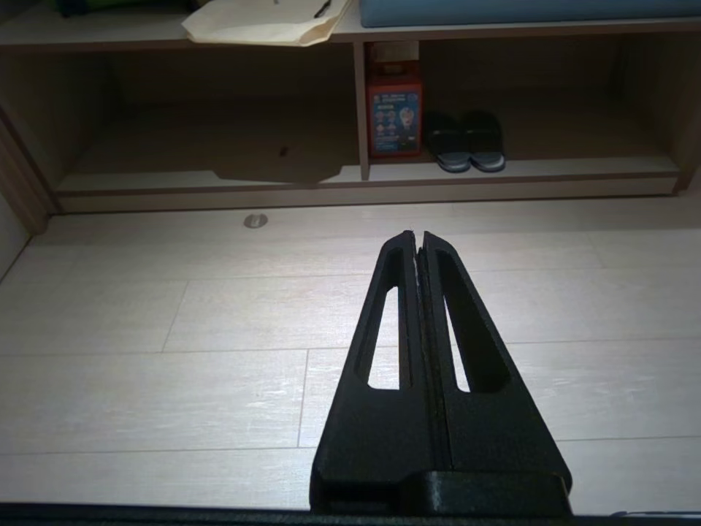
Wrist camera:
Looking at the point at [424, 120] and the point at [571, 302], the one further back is the point at [424, 120].
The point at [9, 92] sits 1104 mm from the camera.
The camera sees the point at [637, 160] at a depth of 1169 mm.
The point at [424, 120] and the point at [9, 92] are 991 mm apart.
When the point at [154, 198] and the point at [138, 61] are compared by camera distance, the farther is the point at [138, 61].
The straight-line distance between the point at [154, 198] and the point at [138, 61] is 539 mm.
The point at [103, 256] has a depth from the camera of 1151 mm.
